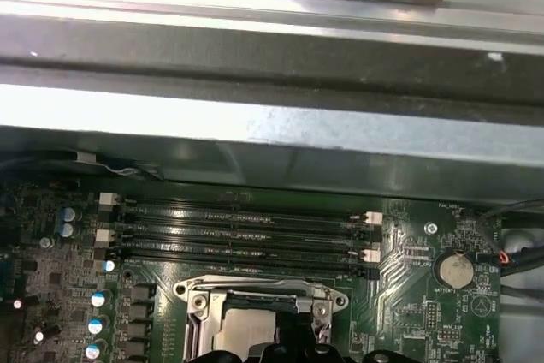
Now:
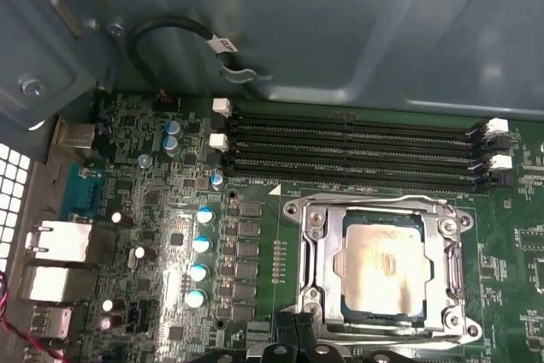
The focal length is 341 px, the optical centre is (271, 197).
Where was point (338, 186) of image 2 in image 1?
[225, 267]
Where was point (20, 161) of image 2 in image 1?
out of view
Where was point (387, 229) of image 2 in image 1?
[263, 312]
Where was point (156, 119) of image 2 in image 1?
[57, 199]
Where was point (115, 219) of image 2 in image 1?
[17, 305]
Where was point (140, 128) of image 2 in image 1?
[43, 209]
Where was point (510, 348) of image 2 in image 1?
out of view
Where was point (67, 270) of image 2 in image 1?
out of view
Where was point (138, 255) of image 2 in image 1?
[38, 338]
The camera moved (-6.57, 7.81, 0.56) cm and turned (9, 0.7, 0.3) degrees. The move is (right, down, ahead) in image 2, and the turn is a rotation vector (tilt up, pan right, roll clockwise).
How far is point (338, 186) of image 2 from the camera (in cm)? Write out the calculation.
Same point in image 1: (225, 267)
Lens distortion: small
Corrected for the turn = (225, 267) rotated by (-9, -0.7, -0.3) degrees = (219, 326)
Disparity in y = 326 - 186 = 140 px
Pixels from centre = 326 - 197 = 129 px
Depth = (focal length × move down - pixels from centre × move ahead) / disparity = (341 × 7.81 - 129 × 0.56) / 140 = (2663.21 - 72.24) / 140 = 2590.97 / 140 = 18.5 cm
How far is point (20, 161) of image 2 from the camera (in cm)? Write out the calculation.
Same point in image 1: out of view, so can't triangulate
Estimated depth ≈ 14.0 cm
